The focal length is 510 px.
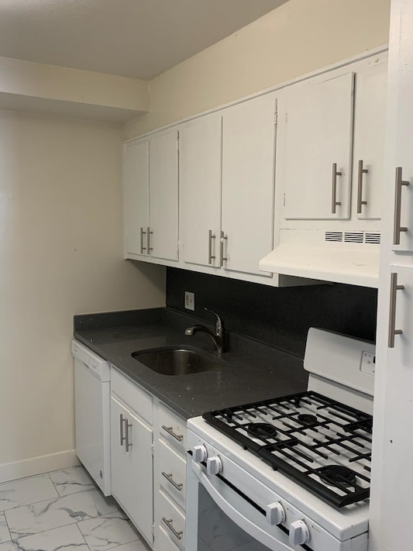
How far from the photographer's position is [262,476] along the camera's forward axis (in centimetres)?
140

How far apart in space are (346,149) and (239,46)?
0.89 m

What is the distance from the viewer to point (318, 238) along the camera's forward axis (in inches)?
66.3

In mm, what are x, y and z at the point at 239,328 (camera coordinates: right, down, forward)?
(174, 286, 2712)

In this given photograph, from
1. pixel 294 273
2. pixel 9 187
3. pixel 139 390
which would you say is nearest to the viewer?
pixel 294 273

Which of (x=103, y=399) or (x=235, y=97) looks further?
(x=103, y=399)

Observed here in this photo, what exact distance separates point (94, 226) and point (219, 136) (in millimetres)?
1311

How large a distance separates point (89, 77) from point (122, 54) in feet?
1.17

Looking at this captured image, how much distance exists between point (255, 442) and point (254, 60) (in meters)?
1.49

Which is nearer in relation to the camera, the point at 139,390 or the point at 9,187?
the point at 139,390

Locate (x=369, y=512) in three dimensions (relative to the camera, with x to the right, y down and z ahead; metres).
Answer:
(0.38, 0.55, 1.18)

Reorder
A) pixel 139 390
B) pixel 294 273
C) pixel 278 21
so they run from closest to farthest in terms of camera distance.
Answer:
pixel 294 273 < pixel 278 21 < pixel 139 390

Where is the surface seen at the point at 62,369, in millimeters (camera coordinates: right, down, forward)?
(-908, 591, 3229)

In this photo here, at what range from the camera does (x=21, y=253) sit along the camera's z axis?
120 inches

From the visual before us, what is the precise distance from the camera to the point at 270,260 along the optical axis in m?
1.76

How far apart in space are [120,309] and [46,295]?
485mm

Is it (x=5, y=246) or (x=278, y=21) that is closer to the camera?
(x=278, y=21)

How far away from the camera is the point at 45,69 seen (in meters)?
2.68

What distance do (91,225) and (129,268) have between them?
375mm

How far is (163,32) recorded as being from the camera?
7.28 feet

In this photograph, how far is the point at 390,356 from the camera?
1.10 meters

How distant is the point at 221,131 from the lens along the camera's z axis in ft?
7.21

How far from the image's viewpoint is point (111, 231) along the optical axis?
329 centimetres
